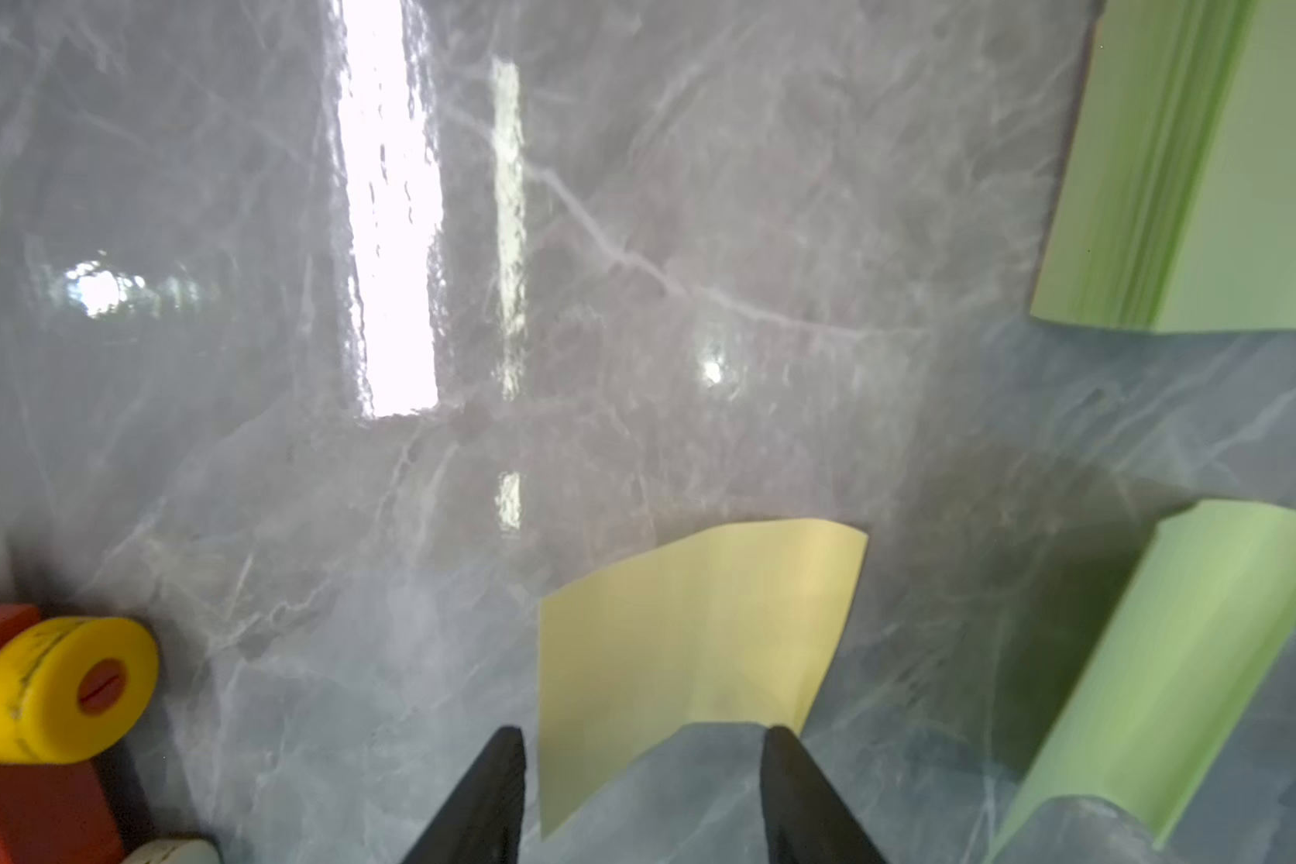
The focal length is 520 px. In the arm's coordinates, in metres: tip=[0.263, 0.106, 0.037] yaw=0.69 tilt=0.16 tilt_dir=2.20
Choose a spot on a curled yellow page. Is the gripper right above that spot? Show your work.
Curled yellow page: at (696, 634)
Where the gripper would land: (644, 644)
Offset right in the picture ~ 0.012 m
Offset up in the picture ~ 0.005 m
Picture right, in the arm's axes = (cos(yaw), sin(yaw)) = (cos(0.69), sin(0.69)) = (0.771, 0.637)
Picture up, in the arm's axes = (-sin(yaw), cos(yaw)) = (-0.637, 0.771)
Move = offset right * picture right + offset up * picture up = 0.012 * (0.771, 0.637) + 0.005 * (-0.637, 0.771) = (0.006, 0.011) m
Target = tip + move = (0.263, 0.106) + (0.006, 0.011) = (0.269, 0.117) m
Distance to move = sqrt(0.006**2 + 0.011**2) = 0.013 m
Lined up (within 0.02 m)? 0.013 < 0.02, so yes
